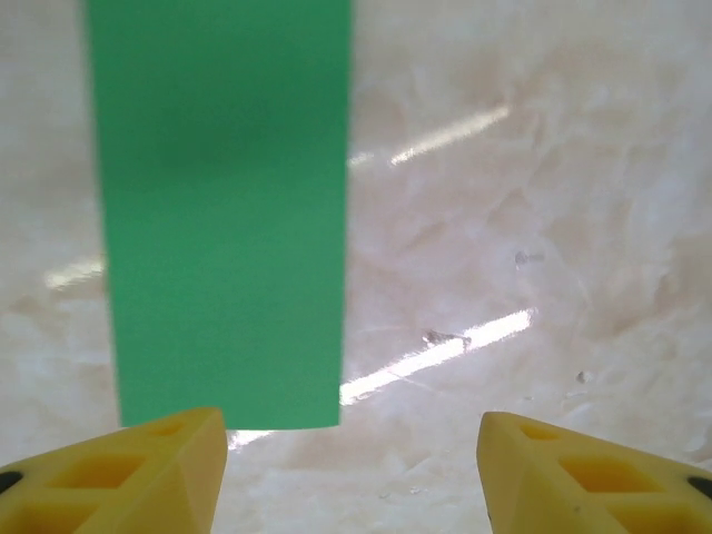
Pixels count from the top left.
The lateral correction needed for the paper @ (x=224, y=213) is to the left.
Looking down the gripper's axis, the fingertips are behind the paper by 97mm.
